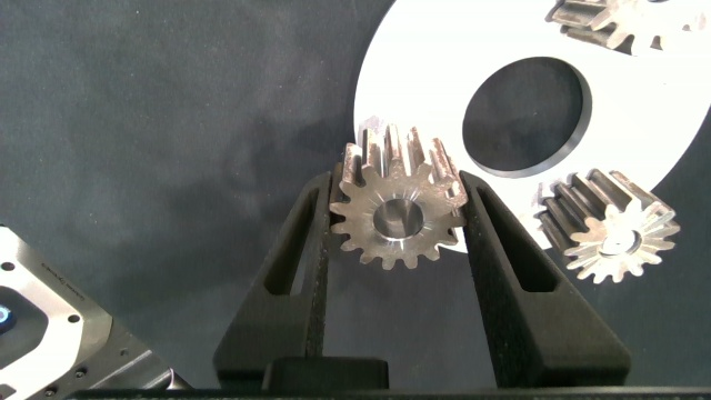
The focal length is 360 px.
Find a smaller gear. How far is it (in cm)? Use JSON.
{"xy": [397, 213], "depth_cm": 11.4}
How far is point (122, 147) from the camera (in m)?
0.166
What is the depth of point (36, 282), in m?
0.271
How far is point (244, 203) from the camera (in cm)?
18.0
